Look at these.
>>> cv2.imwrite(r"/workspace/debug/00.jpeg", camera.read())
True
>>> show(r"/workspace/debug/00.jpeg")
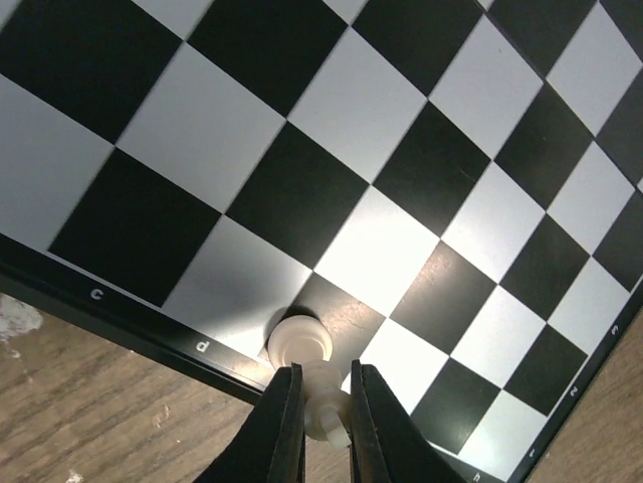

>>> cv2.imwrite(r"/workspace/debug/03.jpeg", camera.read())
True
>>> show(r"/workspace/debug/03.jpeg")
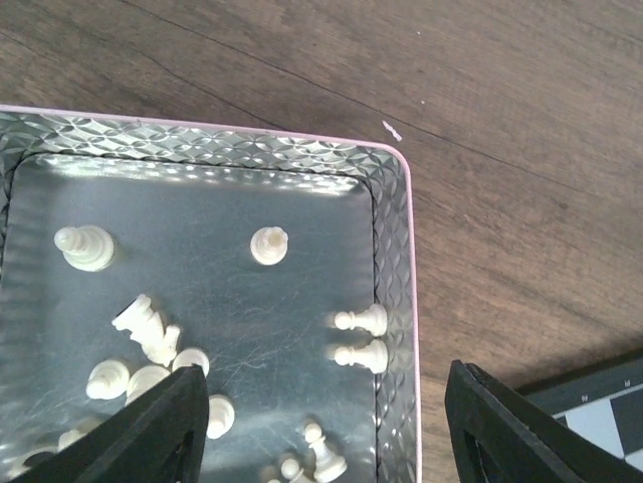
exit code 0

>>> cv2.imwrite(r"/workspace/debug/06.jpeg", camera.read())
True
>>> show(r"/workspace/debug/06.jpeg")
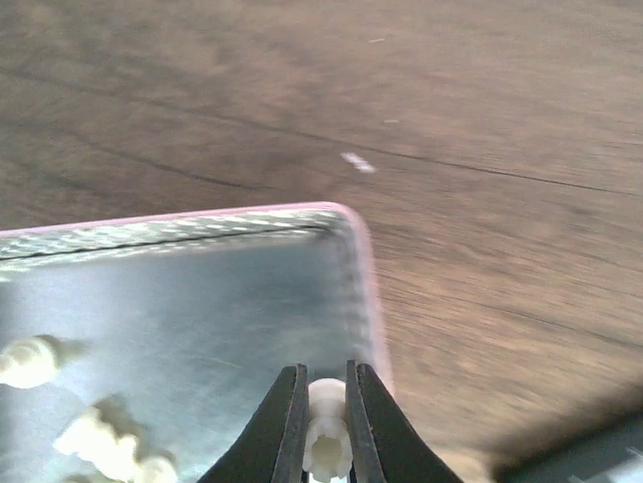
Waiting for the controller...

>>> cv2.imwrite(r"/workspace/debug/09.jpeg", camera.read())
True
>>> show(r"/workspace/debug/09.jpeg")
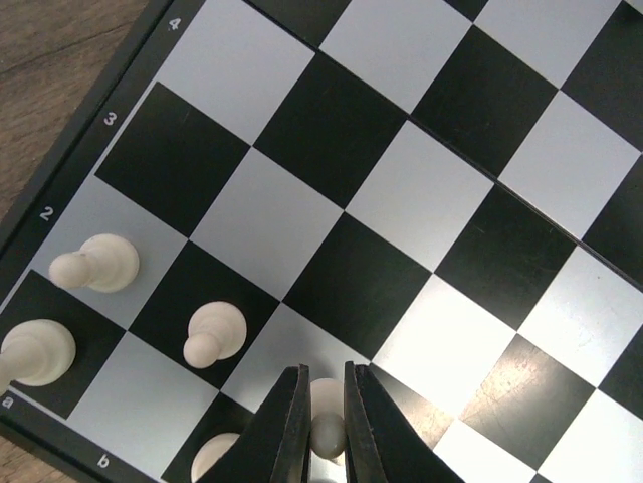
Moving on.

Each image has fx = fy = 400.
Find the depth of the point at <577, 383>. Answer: 119 mm
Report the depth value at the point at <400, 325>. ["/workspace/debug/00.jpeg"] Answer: 134 mm
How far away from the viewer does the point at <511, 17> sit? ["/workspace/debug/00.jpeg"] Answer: 123 mm
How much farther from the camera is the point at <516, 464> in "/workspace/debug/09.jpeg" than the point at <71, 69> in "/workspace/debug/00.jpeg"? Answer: 27 mm
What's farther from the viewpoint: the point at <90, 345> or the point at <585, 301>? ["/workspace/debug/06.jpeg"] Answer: The point at <585, 301>
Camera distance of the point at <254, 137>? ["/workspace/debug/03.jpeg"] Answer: 162 mm
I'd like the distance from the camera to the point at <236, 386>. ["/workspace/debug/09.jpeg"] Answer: 114 mm
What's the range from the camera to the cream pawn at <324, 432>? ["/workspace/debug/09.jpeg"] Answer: 86 mm
